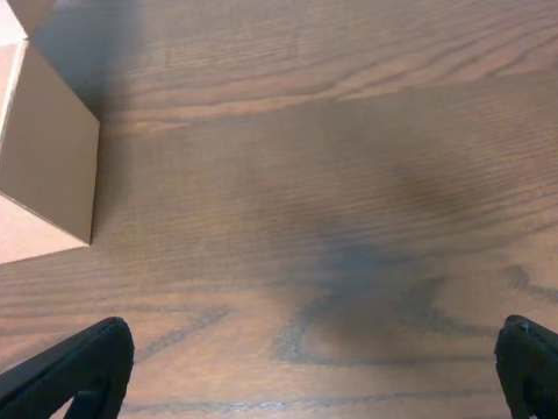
### Relative to my fingertips, how far to the side is the box near (20,127), in cm? Positive means right.
-20.0

### How should the TCP move vertically in its camera image, up or down, to point straight at the box near (20,127)?
up

### How far is the box near (20,127) from where the picture was taken, in cm?
25.5

